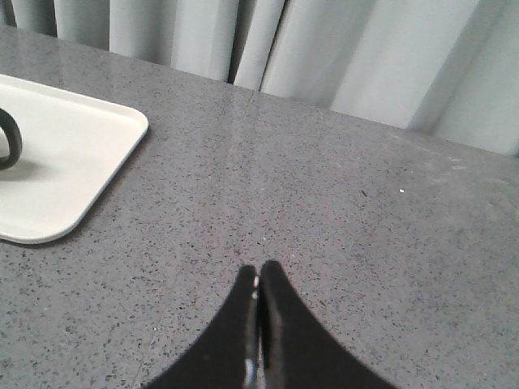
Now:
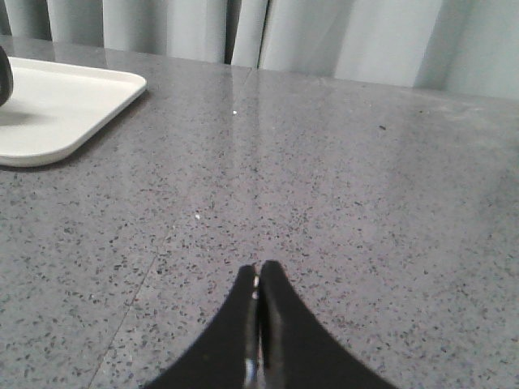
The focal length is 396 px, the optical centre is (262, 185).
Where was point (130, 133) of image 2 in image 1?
[129, 194]
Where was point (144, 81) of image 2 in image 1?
[147, 122]
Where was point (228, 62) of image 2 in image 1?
[231, 80]
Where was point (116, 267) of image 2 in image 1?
[108, 378]
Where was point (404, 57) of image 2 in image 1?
[402, 100]
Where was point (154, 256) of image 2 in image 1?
[140, 365]
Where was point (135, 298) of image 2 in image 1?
out of view
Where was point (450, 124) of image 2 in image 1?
[429, 190]
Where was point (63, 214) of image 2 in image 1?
[66, 308]
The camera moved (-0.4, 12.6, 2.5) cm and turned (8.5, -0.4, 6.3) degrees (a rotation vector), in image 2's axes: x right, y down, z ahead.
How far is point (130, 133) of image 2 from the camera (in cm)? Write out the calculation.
Same point in image 1: (129, 194)
Lens distortion: small
Without the rotation = (129, 194) rotated by (-8.5, 0.4, -6.3) degrees = (135, 268)
Shift in y = 268 - 133 = 135 px
Pixels from centre = 268 - 185 = 83 px
Depth = (focal length * move down - pixels from centre * move ahead) / shift = (396 * 12.6 - 83 * 2.5) / 135 = (4989.6 - 207.5) / 135 = 4782.1 / 135 = 35.4 cm
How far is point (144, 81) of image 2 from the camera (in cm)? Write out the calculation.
Same point in image 1: (147, 122)
Lens distortion: small
Without the rotation = (147, 122) rotated by (-8.5, 0.4, -6.3) degrees = (148, 194)
Shift in y = 194 - 81 = 113 px
Pixels from centre = 194 - 185 = 9 px
Depth = (focal length * move down - pixels from centre * move ahead) / shift = (396 * 12.6 - 9 * 2.5) / 113 = (4989.6 - 22.5) / 113 = 4967.1 / 113 = 44.0 cm
